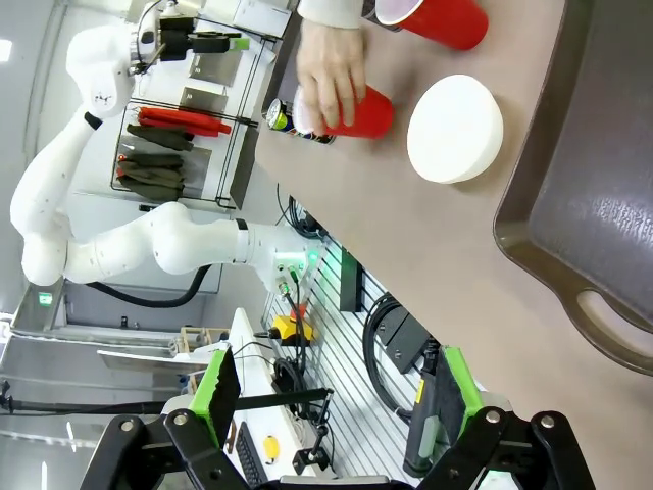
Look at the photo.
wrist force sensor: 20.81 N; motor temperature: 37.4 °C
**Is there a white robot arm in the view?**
Yes, a white robot arm is in view.

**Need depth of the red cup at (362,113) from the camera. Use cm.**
Estimated at 44.5 centimetres.

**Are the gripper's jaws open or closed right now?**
Open

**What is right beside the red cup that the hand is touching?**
A dark can with a colourful design is right next to that cup.

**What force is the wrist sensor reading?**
The wrist force sensor reads 20.81 N.

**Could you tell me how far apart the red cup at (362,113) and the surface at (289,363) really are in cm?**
Just about 66.1 centimetres.

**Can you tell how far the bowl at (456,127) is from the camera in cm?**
Looks like 32.7 centimetres.

